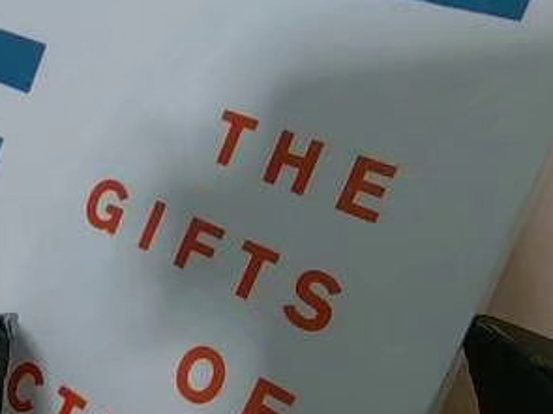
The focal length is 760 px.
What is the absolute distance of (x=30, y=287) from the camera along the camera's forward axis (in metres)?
0.112

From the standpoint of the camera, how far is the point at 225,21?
0.108 meters

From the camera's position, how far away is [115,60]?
0.114 m

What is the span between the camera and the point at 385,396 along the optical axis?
0.091 metres

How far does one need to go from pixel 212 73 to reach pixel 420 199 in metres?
0.034

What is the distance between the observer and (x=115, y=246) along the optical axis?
0.108 meters

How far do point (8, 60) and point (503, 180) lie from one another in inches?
3.10

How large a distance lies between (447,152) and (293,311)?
0.027 m

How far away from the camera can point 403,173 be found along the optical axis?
3.76 inches

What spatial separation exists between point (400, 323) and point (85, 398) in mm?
46

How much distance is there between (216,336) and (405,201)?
30 millimetres

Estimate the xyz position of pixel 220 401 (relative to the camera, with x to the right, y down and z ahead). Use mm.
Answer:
(-7, 25, 98)

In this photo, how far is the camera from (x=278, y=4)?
10.6 centimetres

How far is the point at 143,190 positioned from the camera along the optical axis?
0.108 metres

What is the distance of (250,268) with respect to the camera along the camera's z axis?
101mm

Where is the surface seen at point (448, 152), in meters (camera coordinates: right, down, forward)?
(0.020, -0.006, 0.094)

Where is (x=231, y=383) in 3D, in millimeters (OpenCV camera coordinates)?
(-6, 23, 98)
